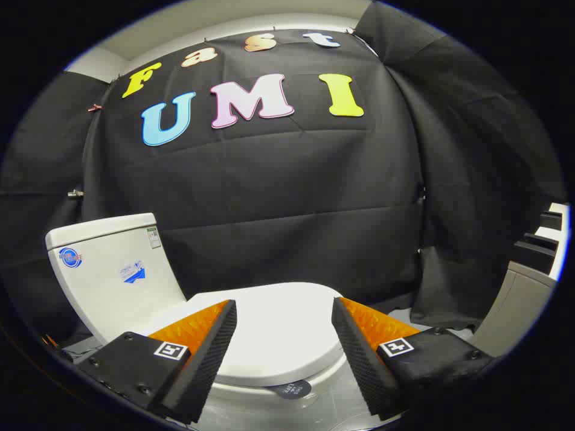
The segment joining the black cloth wall seen at (285, 198) and the spot at (286, 105) has a length of 508 mm.
The distance from the camera to the spot at (338, 230) is 843 mm.
In this image, the depth of the black cloth wall seen at (285, 198) is roughly 828 mm.
The spot at (252, 244) and the spot at (223, 271) are 219 mm apart.
distance from the spot at (362, 162) to the spot at (338, 230) is roughly 372 mm
The distance from the spot at (401, 225) to the spot at (257, 180) is 728 mm.
The depth of the spot at (223, 271) is 857 mm.
